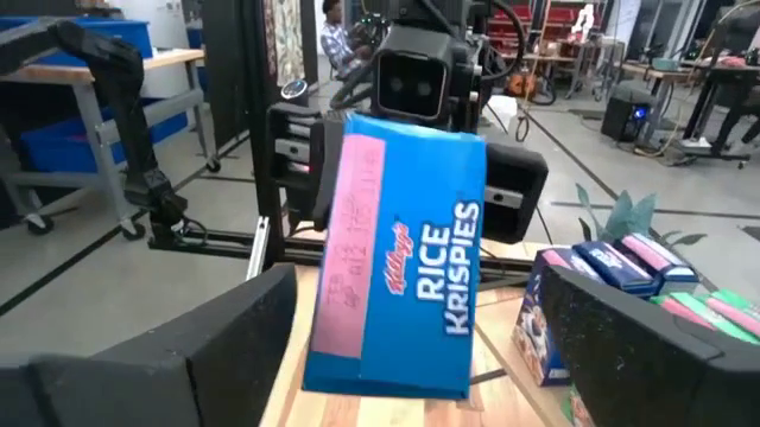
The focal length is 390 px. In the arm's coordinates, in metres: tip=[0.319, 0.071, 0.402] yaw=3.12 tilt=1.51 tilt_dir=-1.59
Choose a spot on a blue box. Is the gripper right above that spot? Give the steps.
Blue box: at (394, 313)
Spot straight below the gripper: (420, 280)
Offset right in the picture ~ -0.007 m
Offset up in the picture ~ -0.011 m
Picture right, in the arm's axes = (cos(yaw), sin(yaw)) = (cos(3.12), sin(3.12)) = (-1.000, 0.022)
Picture up, in the arm's axes = (-sin(yaw), cos(yaw)) = (-0.022, -1.000)
Move = offset right * picture right + offset up * picture up = -0.007 * (-1.000, 0.022) + (-0.011) * (-0.022, -1.000) = (0.007, 0.011) m
Target = tip + move = (0.319, 0.071) + (0.007, 0.011) = (0.326, 0.082) m
Length of the move = sqrt(0.007**2 + 0.011**2) = 0.013 m
Lined up (within 0.02 m)? 0.013 < 0.02, so yes
